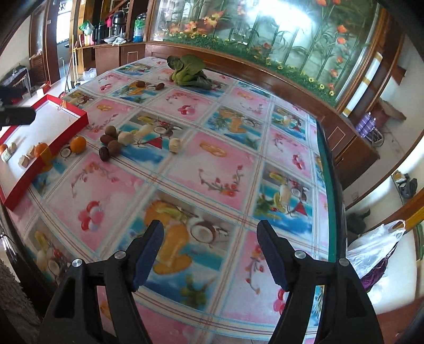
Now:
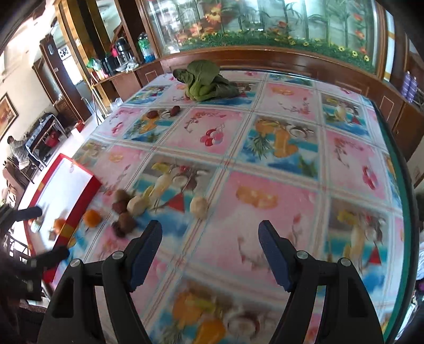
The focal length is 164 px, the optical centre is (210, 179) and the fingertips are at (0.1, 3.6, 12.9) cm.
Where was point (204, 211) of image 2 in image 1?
[178, 148]
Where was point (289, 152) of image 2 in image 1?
[239, 131]
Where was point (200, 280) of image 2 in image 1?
[170, 193]
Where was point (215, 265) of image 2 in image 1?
[182, 183]
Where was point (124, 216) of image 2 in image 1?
[113, 142]
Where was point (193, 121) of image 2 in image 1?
[173, 97]
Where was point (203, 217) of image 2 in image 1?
[176, 152]
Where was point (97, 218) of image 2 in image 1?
[84, 144]
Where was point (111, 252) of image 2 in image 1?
[92, 172]
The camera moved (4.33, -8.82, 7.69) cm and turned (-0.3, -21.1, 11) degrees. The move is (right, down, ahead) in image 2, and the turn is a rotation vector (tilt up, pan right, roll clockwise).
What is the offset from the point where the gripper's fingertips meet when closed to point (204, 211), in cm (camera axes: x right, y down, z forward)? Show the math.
Match in image 1: (178, 148)
Lens distortion: small
Corrected for the turn = (178, 148) rotated by (0.3, 21.1, -11) degrees = (233, 148)
Shift in y = 148 - 211 = -63 px
Pixels from centre = 148 - 179 = -31 px
Depth = (focal length · move down - pixels from centre · move ahead) / shift = (164 · (-8.82) - (-31) · 7.69) / (-63) = (-1446.48 - (-238.39)) / (-63) = -1208.09 / (-63) = 19.2 cm
Right of the camera = (x - centre x) · depth / focal length = (204 - 210) · 19.2 / 164 = -0.7 cm
Down from the camera = (y - centre y) · depth / focal length = (211 - 179) · 19.2 / 164 = 3.7 cm
From the fingertips = (right, down, depth) - fingertips = (-0.7, 3.7, 19.2) - (0.1, 3.6, 12.9) = (-0.8, 0.1, 6.3) cm
Would closing now pinch that exact spot? no
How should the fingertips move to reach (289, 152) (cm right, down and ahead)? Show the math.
Match in image 1: (239, 131)
Lens distortion: small
Corrected for the turn = (239, 131) rotated by (0.3, 21.1, -11) degrees = (297, 112)
Shift in y = 112 - 152 = -40 px
Pixels from centre = 112 - 179 = -67 px
Depth = (focal length · move down - pixels from centre · move ahead) / shift = (164 · (-8.82) - (-67) · 7.69) / (-40) = (-1446.48 - (-515.23)) / (-40) = -931.25 / (-40) = 23.3 cm
Right of the camera ≈ 12.3 cm
Down from the camera ≈ -4.3 cm
From the fingertips = (right, down, depth) - fingertips = (12.3, -4.3, 23.3) - (0.1, 3.6, 12.9) = (12.2, -7.9, 10.4) cm
Would closing now pinch that exact spot? no
